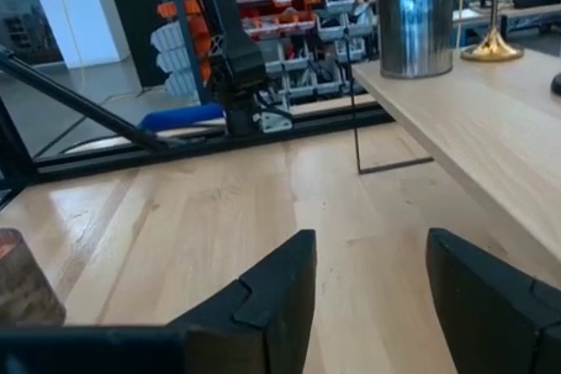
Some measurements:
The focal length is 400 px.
Operator: What's the distance from my viewpoint to the gold holder seen at x=493, y=51, in m?
Robot: 0.435 m
Operator: Relative to the gripper, how far over to the left or right is the gold holder seen at x=493, y=51, in m?
Robot: right: 0.164 m
Operator: How far should the fingers shift up or down, in the wrist frame, to be in line with the gold holder seen at x=493, y=51, in m?
Robot: up: 0.033 m
